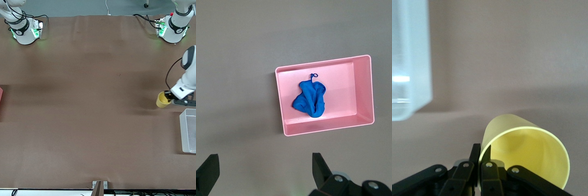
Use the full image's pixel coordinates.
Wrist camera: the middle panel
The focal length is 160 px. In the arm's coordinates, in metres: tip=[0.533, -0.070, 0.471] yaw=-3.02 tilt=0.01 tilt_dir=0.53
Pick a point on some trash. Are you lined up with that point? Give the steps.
Trash: at (309, 99)
Spot straight below the gripper: (273, 99)
Error right in the picture ≈ 0.131 m
Error up in the picture ≈ 0.004 m
Picture right, in the arm's axes = (cos(yaw), sin(yaw)) = (cos(-3.02), sin(-3.02)) = (-0.993, -0.121)
Picture up, in the arm's axes = (-sin(yaw), cos(yaw)) = (0.121, -0.993)
Move = error right × picture right + error up × picture up = 0.131 × (-0.993, -0.121) + 0.004 × (0.121, -0.993) = (-0.130, -0.020) m
Goal = tip + move = (0.533, -0.070) + (-0.130, -0.020) = (0.403, -0.090) m
Distance to move = √((-0.130)² + (-0.020)²) = 0.132 m
Lined up (within 0.02 m)? 0.132 ≥ 0.02, so no
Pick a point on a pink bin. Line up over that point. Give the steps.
Pink bin: at (324, 129)
Spot straight below the gripper: (273, 99)
Error right in the picture ≈ 0.182 m
Error up in the picture ≈ -0.102 m
Picture right, in the arm's axes = (cos(yaw), sin(yaw)) = (cos(-3.02), sin(-3.02)) = (-0.993, -0.121)
Picture up, in the arm's axes = (-sin(yaw), cos(yaw)) = (0.121, -0.993)
Move = error right × picture right + error up × picture up = 0.182 × (-0.993, -0.121) + (-0.102) × (0.121, -0.993) = (-0.193, 0.079) m
Goal = tip + move = (0.533, -0.070) + (-0.193, 0.079) = (0.340, 0.009) m
Distance to move = √((-0.193)² + 0.079²) = 0.209 m
Lined up already (within 0.02 m)? 0.209 ≥ 0.02, so no
